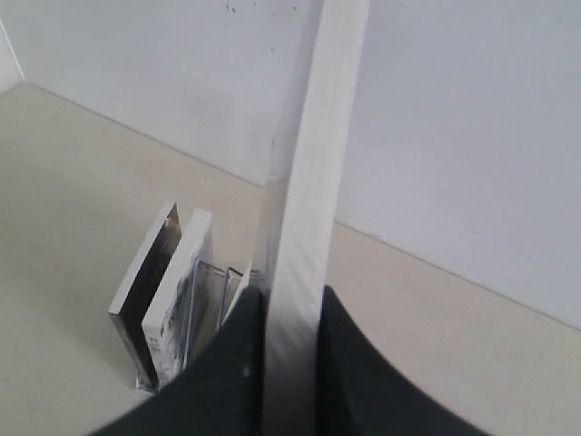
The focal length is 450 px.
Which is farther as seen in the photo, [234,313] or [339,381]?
[234,313]

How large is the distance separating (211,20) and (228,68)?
2.84 inches

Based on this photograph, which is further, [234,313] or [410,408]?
[234,313]

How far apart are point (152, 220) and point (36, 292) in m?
0.20

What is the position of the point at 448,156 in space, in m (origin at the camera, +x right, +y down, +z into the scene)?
(0.208, -0.055, 0.586)

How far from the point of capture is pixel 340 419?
0.07m

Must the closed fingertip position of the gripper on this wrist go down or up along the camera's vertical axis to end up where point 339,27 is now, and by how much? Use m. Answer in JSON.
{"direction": "up", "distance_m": 0.071}

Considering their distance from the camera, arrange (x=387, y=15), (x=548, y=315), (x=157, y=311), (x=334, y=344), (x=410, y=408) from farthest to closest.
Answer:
(x=548, y=315)
(x=387, y=15)
(x=157, y=311)
(x=334, y=344)
(x=410, y=408)

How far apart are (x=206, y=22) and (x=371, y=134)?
10.83 inches

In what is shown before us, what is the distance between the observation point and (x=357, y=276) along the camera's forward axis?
28.51 inches

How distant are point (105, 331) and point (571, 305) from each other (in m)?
0.68

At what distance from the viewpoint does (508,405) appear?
0.61 metres

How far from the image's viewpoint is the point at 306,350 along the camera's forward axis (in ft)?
0.30

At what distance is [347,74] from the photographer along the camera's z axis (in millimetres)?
100

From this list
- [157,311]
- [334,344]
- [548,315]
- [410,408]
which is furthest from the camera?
[548,315]

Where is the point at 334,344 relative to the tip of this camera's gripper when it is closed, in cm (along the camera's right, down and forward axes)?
(0.9, -0.4, -3.3)

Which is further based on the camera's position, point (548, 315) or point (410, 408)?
point (548, 315)

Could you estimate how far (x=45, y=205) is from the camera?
0.77 meters

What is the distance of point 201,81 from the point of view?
706 millimetres

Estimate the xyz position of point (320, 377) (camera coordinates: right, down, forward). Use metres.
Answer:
(0.006, 0.036, 0.090)

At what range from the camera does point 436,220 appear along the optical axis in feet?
2.22

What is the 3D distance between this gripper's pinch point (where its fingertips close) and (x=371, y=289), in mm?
615

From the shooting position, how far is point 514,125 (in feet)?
1.68

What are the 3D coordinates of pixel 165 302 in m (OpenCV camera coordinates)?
(-0.121, 0.101, 0.440)

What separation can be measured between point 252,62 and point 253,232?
0.932 feet

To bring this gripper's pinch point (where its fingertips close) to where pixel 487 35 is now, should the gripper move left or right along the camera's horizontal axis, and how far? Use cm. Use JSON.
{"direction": "right", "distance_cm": 20.2}

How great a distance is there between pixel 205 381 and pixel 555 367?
730mm
